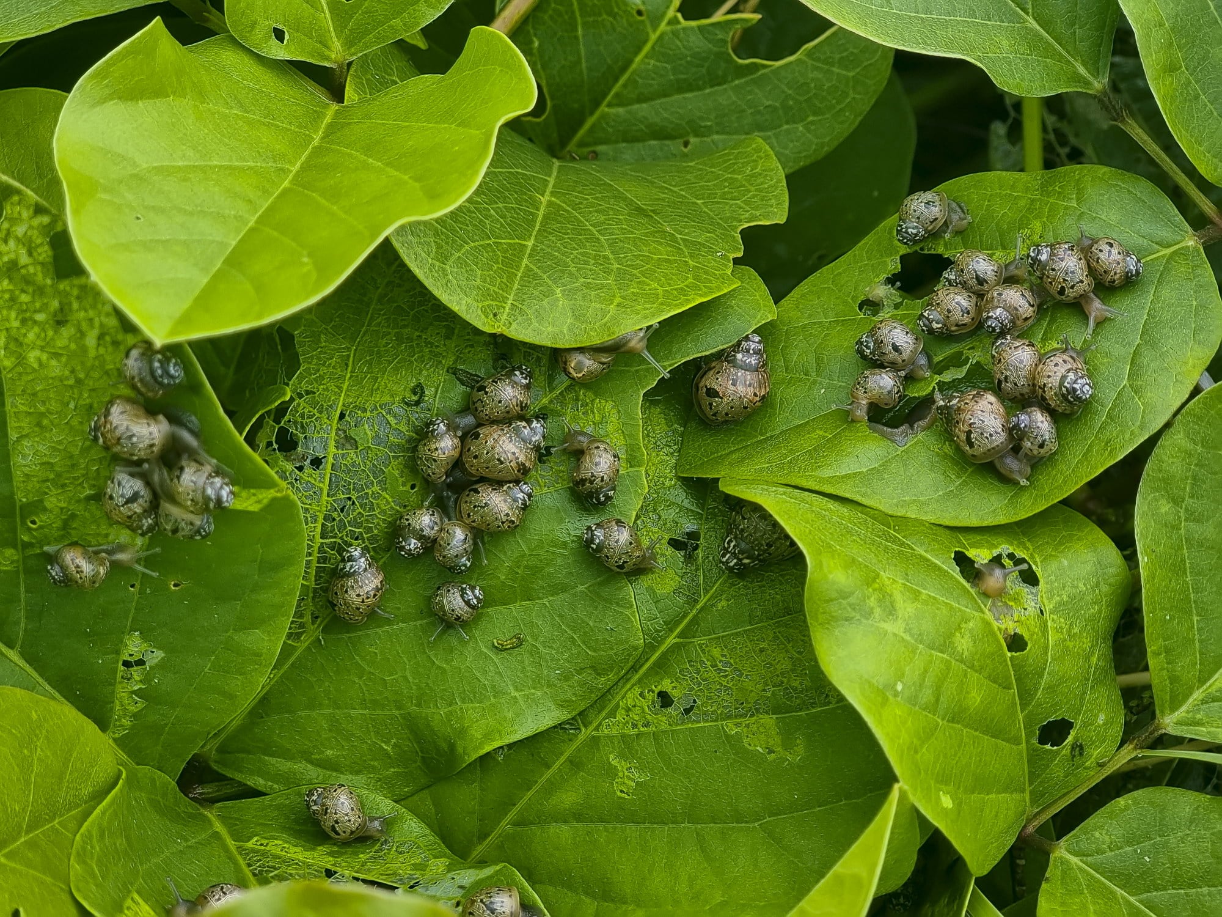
Question: Tell me how long the green leaf seen at column 260, row 175 is, end to end. Answer in meters.
Answer: 0.068

Question: Tell me how long the snail shell seen at column 732, row 381 is, end to end. Answer in meters.
Answer: 0.017

Question: Tell me how long the baby snail seen at column 90, row 562 is, end to end. Answer in meters.
Answer: 0.018

Question: For the green leaf seen at column 260, row 175 and the snail shell seen at column 732, row 381, whose distance to the camera is larger?
Answer: snail shell

